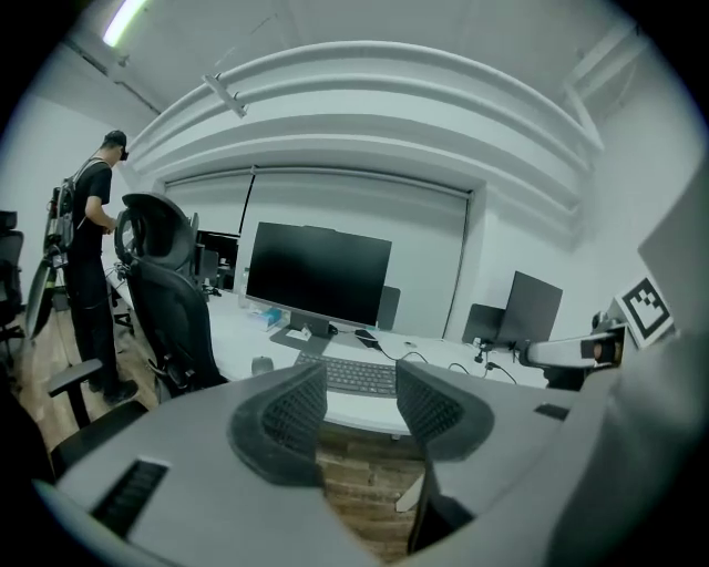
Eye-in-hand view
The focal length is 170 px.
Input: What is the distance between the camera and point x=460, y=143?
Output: Around 79.7 centimetres
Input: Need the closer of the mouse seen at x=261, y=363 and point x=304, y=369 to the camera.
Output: Point x=304, y=369
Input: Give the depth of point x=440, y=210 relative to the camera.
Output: Around 106.9 centimetres
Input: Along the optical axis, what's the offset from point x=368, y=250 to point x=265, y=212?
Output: Around 61.9 centimetres
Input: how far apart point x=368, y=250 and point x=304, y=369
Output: Around 51.6 centimetres
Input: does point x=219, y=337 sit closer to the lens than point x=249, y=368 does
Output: Nope
